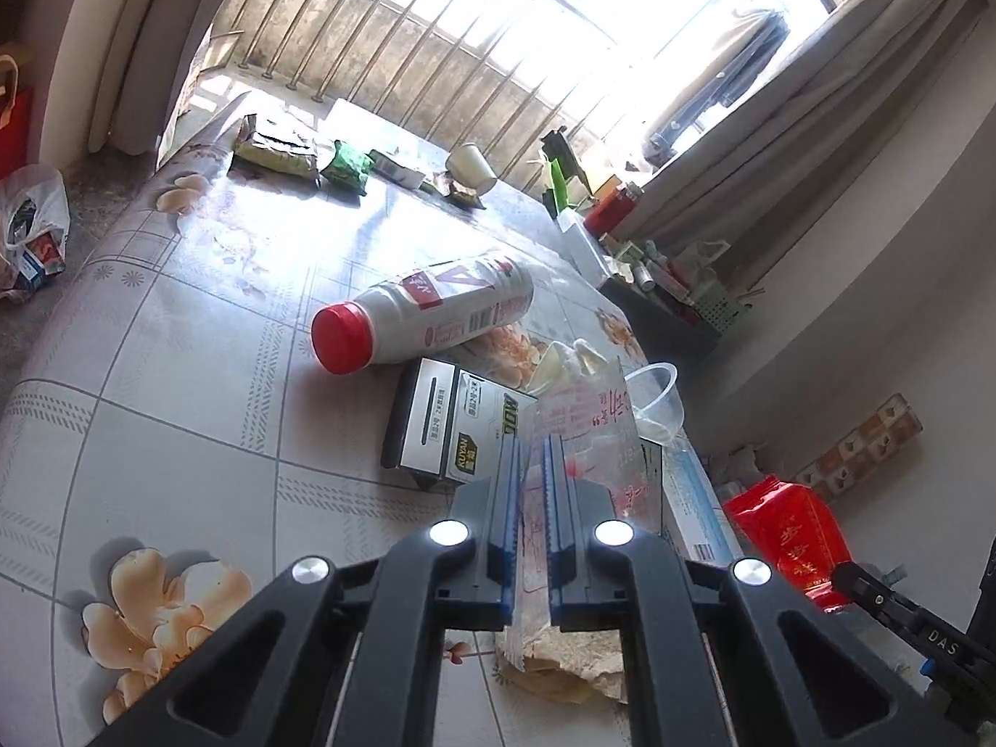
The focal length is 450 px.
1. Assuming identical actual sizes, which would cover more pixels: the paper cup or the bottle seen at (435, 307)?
The bottle
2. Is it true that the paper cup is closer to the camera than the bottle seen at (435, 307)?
No
